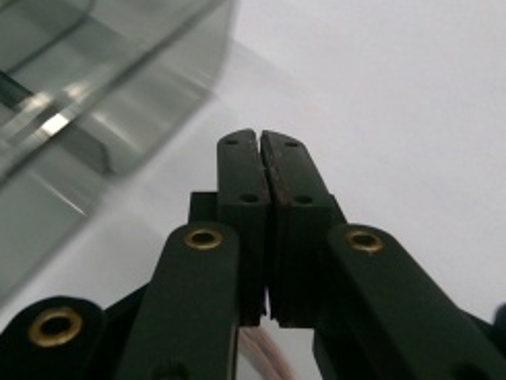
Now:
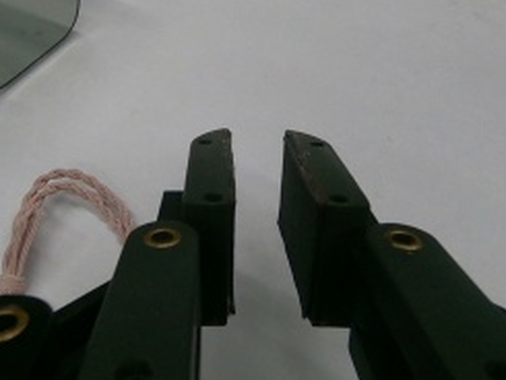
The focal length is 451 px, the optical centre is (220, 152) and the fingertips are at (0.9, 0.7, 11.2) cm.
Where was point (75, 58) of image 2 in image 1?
[211, 130]
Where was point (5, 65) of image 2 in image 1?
[145, 141]
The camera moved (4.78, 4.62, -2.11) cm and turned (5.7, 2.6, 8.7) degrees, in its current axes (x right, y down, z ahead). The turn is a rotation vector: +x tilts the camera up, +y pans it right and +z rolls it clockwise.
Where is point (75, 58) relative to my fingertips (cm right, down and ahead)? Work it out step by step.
Same point in image 1: (211, 130)
Lens distortion: small
With the camera's turn undone = (211, 130) rotated by (-5.7, -2.6, -8.7) degrees = (191, 178)
Shift in y = 178 − 58 = 120 px
Pixels from centre = 178 − 152 = 26 px
Depth = (focal length × move down − pixels from centre × move ahead) / shift = (451 × 4.62 − 26 × (-2.11)) / 120 = (2083.62 − (-54.86)) / 120 = 2138.48 / 120 = 17.8 cm
Right of the camera = (x − centre x) × depth / focal length = (75 − 220) × 17.8 / 451 = -5.7 cm
Down from the camera = (y − centre y) × depth / focal length = (58 − 152) × 17.8 / 451 = -3.7 cm
From the fingertips = (right, down, depth) − fingertips = (-5.7, -3.7, 17.8) − (0.9, 0.7, 11.2) = (-6.6, -4.4, 6.6) cm
Would the fingertips close on that exact spot? no
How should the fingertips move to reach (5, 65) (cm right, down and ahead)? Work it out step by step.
Same point in image 1: (145, 141)
Lens distortion: small
With the camera's turn undone = (145, 141) rotated by (-5.7, -2.6, -8.7) degrees = (126, 199)
Shift in y = 199 − 65 = 134 px
Pixels from centre = 199 − 152 = 47 px
Depth = (focal length × move down − pixels from centre × move ahead) / shift = (451 × 4.62 − 47 × (-2.11)) / 134 = (2083.62 − (-99.17)) / 134 = 2182.79 / 134 = 16.3 cm
Right of the camera = (x − centre x) × depth / focal length = (5 − 220) × 16.3 / 451 = -7.8 cm
Down from the camera = (y − centre y) × depth / focal length = (65 − 152) × 16.3 / 451 = -3.1 cm
From the fingertips = (right, down, depth) − fingertips = (-7.8, -3.1, 16.3) − (0.9, 0.7, 11.2) = (-8.7, -3.8, 5.1) cm
Would the fingertips close on that exact spot? no
